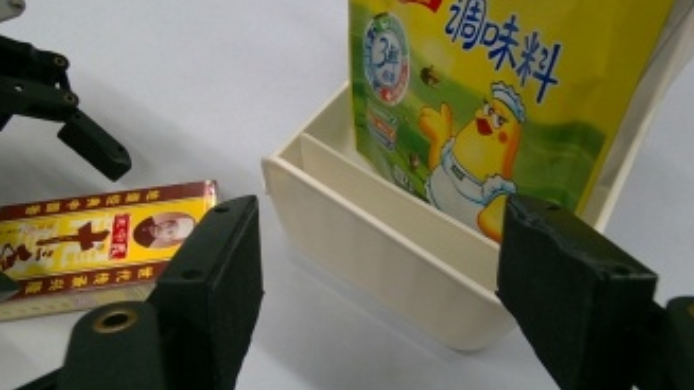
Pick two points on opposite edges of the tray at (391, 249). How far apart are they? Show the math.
Actual size ≈ 13.6 cm
Opposite edges: (296, 138), (491, 344)
Apparent size = √((491 - 296)² + (344 - 138)²) = 284 px
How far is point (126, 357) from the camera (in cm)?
5.9
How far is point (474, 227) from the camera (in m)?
0.205
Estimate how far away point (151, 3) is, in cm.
39.6
